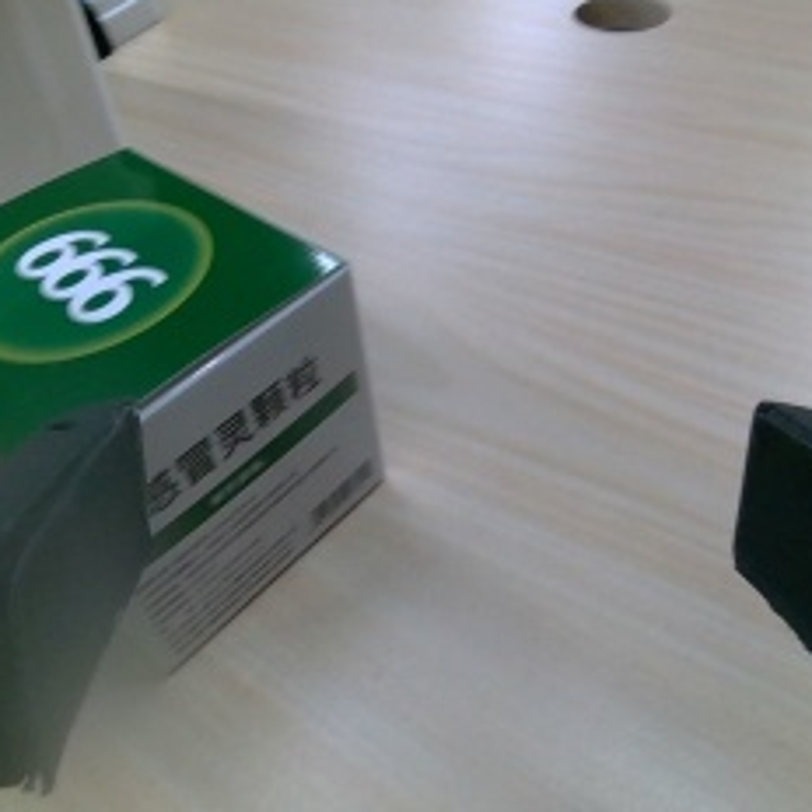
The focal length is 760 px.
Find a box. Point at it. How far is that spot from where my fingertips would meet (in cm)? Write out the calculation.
Where the fingertips would meet: pixel (432, 450), depth ≈ 11.2 cm
Box: pixel (113, 292), depth ≈ 15.3 cm
Forward = object depth - fingertip depth = 15.3 - 11.2 = 4.1 cm
Right of the fingertips ≈ -6.1 cm
Down from the fingertips ≈ -2.9 cm
Total distance = sqrt(forward^2 + right^2 + down^2) = sqrt(4.1^2 + (-6.1)^2 + (-2.9)^2) = 7.9 cm
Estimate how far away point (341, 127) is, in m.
0.34
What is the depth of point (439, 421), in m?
0.22
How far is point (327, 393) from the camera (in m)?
0.17
